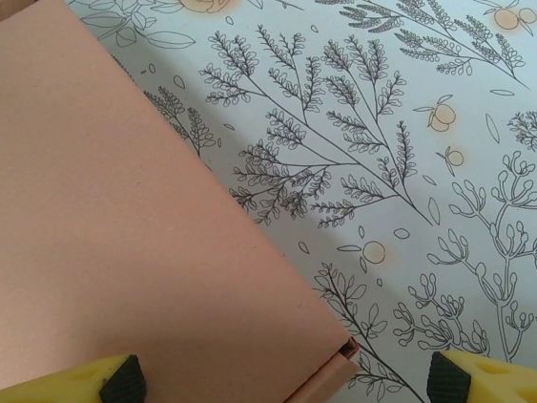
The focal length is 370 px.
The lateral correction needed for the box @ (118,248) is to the left.
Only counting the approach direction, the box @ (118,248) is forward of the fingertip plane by 0.8 inches.
